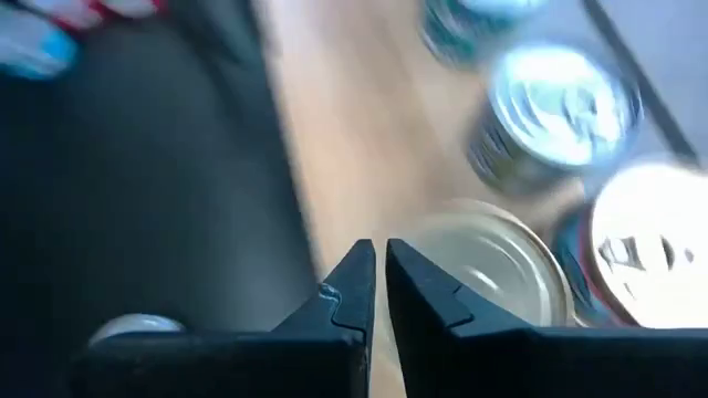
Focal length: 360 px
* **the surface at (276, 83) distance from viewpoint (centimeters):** 29.3
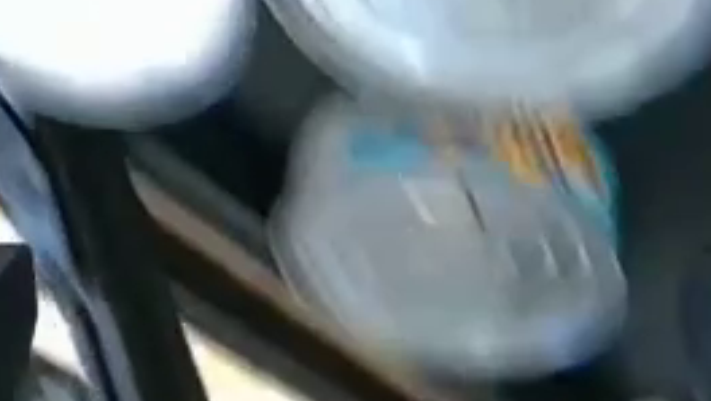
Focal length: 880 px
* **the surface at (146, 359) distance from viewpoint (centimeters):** 21.0
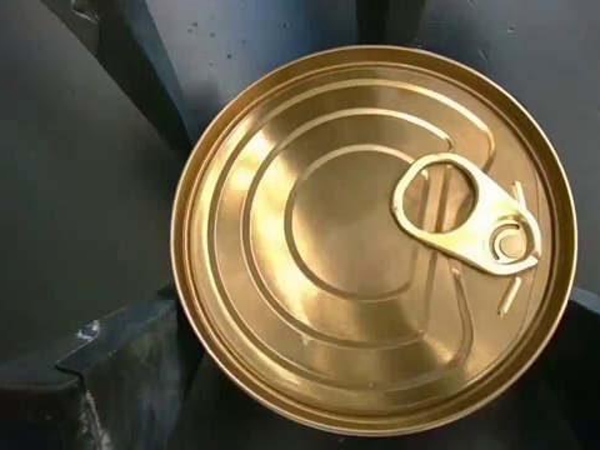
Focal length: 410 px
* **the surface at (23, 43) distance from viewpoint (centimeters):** 16.0
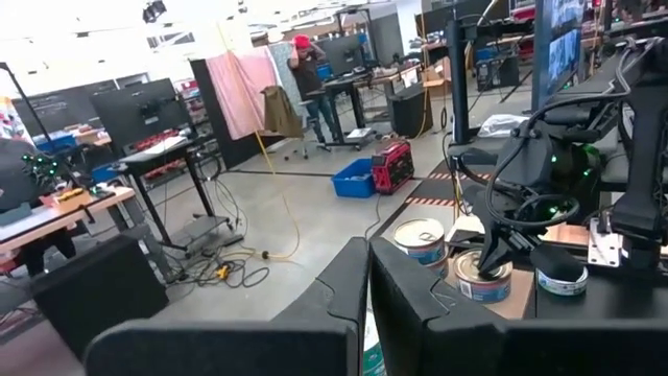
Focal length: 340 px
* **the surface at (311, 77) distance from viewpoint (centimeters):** 465.5
